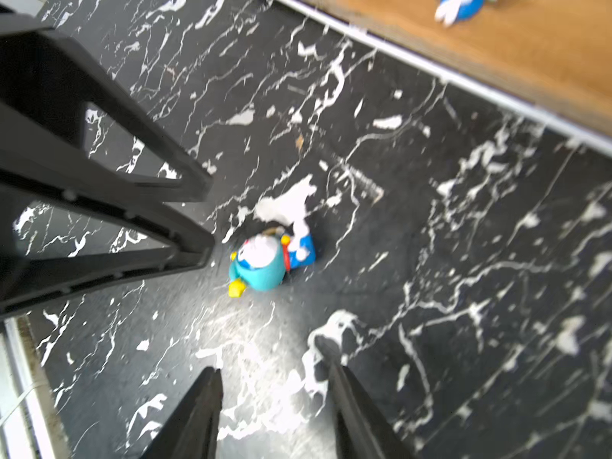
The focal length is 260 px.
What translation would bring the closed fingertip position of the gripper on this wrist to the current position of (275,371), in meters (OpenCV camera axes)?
(-0.007, 0.022, 0.046)

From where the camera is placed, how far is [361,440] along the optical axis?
0.235ft

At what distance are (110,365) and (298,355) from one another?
0.452ft

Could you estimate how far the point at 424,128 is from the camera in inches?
6.01

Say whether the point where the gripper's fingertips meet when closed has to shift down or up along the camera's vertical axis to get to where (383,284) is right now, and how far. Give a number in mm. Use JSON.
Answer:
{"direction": "up", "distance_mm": 25}

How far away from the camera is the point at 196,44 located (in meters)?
0.215

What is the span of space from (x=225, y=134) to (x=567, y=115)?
0.186 m

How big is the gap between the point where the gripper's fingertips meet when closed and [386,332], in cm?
6.4

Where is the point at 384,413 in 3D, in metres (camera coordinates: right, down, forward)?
(0.036, 0.081, 0.125)

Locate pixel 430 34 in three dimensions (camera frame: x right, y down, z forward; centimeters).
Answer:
(6.7, -10.0, 15.1)

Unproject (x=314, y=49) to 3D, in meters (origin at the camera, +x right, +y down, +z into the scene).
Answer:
(0.005, -0.117, 0.183)

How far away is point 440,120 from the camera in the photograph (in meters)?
0.151

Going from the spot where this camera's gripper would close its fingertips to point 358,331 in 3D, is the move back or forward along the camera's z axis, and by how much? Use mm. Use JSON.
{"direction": "forward", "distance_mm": 42}

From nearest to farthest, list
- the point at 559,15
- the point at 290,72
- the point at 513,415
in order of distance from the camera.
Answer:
the point at 513,415 → the point at 559,15 → the point at 290,72

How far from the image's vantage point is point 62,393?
0.169 metres

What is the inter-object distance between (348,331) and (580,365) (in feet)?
0.295

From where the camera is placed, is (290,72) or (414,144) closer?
(414,144)

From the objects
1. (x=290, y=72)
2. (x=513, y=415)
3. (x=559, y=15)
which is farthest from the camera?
(x=290, y=72)

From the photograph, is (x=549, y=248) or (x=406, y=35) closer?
(x=549, y=248)

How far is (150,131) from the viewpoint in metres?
0.095

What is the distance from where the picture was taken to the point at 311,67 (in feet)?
0.591

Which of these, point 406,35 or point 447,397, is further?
point 406,35

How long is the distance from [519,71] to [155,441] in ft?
0.643

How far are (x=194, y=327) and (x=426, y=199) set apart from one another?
0.153 m

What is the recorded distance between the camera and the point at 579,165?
13.2 cm

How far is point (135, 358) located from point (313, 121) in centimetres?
19.0

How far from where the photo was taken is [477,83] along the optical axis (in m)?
0.148
